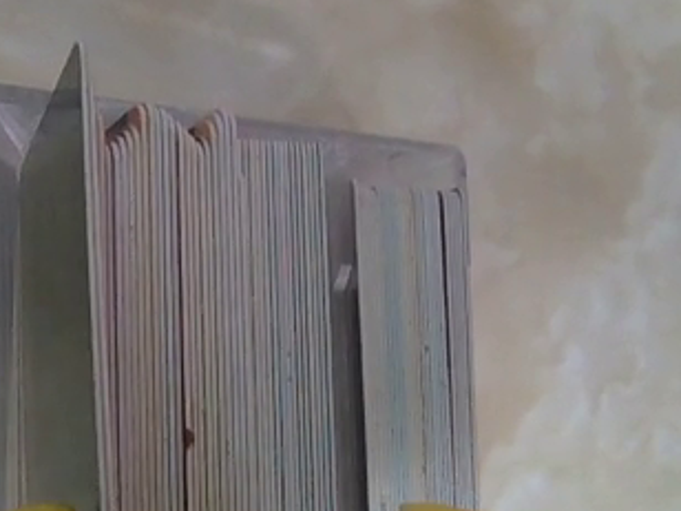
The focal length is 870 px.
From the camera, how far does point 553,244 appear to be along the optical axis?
0.254 metres

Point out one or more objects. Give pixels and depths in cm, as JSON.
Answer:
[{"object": "credit cards", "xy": [213, 408], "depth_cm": 10.7}]

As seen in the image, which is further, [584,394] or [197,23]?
[584,394]

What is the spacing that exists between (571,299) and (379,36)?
3.68 inches

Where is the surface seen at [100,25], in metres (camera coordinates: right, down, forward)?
(-0.052, -0.050, 0.182)

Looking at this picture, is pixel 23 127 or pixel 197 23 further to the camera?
pixel 197 23

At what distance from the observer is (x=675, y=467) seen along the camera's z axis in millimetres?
275

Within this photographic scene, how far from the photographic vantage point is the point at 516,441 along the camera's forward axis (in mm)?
241

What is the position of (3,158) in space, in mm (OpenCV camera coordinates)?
(-68, -20, 168)

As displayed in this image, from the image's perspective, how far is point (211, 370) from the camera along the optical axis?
0.107m

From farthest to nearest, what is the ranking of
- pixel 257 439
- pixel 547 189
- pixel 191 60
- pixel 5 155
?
pixel 547 189
pixel 191 60
pixel 5 155
pixel 257 439

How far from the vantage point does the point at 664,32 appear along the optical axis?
11.35 inches

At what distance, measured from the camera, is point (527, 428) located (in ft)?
0.797

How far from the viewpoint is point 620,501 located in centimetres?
26.1

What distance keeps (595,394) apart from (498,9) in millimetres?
112

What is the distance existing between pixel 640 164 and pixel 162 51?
0.158 metres

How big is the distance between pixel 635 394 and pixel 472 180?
85mm

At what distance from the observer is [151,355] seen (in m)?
0.102
